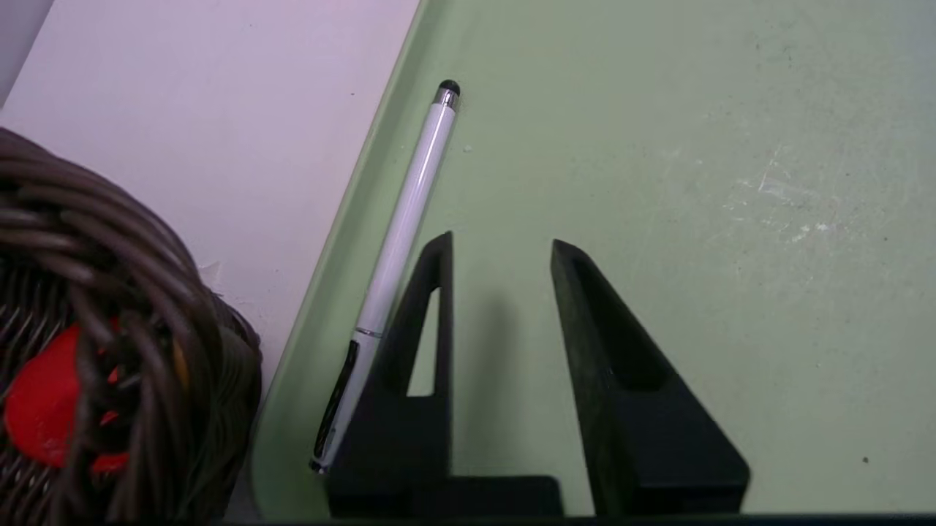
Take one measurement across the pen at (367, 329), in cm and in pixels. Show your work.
Actual size ≈ 14.3 cm
Endpoints: (319, 472), (453, 81)
Apparent size = sqrt((453 - 319)^2 + (472 - 81)^2) = 413 px
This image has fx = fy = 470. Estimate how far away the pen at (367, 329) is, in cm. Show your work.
Distance = focal length * actual size / apparent size = 470 * 14.3 / 413 = 16.3 cm
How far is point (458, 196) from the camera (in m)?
0.17
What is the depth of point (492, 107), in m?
0.17
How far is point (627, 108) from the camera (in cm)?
16.3
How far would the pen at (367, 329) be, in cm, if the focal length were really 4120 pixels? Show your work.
Distance = focal length * actual size / apparent size = 4120 * 14.3 / 413 = 142.7 cm
